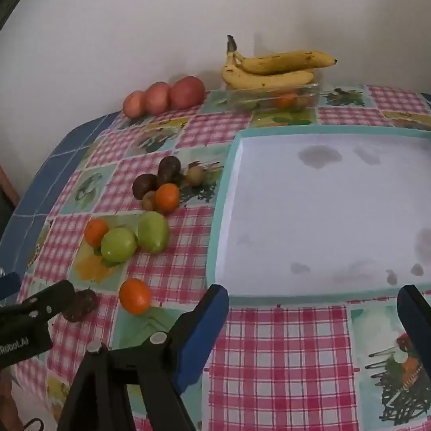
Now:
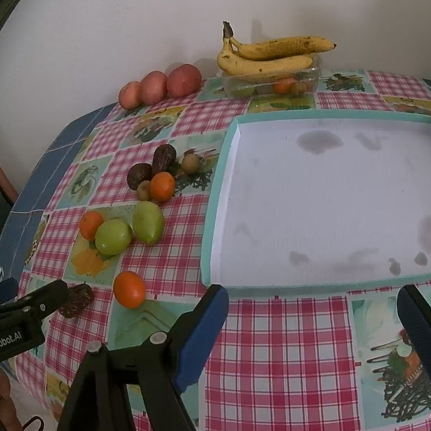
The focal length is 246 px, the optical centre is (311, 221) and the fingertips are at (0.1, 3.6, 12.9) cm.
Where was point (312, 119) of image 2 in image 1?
[312, 134]
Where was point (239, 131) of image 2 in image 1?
[242, 144]
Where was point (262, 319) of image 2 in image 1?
[264, 327]
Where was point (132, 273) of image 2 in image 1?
[138, 280]
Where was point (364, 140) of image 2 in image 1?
[363, 154]
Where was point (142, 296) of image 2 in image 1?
[147, 302]
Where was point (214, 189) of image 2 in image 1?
[219, 201]
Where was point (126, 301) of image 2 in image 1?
[131, 307]
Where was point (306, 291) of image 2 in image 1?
[307, 300]
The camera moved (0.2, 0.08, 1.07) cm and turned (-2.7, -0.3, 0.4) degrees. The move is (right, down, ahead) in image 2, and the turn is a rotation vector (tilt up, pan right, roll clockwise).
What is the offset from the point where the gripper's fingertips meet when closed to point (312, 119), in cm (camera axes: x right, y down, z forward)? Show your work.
Match in image 1: (312, 134)
Lens distortion: small
Corrected for the turn = (312, 134) rotated by (2.7, 0.3, -0.4) degrees = (313, 121)
Parallax in y = 121 - 119 = 2 px, too small to triangulate
Estimated depth ≈ 31.2 cm
Right of the camera ≈ 0.1 cm
Down from the camera ≈ -13.8 cm
From the fingertips = (right, down, depth) - fingertips = (0.1, -13.8, 31.2) - (0.1, 3.6, 12.9) = (0.0, -17.4, 18.3) cm
Would the fingertips close on that exact spot? no
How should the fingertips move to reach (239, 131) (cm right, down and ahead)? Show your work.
Match in image 1: (242, 144)
Lens distortion: too large to triangulate
Estimated depth ≈ 31.1 cm
Right of the camera ≈ -9.8 cm
Down from the camera ≈ -12.4 cm
From the fingertips = (right, down, depth) - fingertips = (-9.8, -12.4, 31.1) - (0.1, 3.6, 12.9) = (-9.9, -16.0, 18.2) cm
Would the fingertips close on that exact spot? no
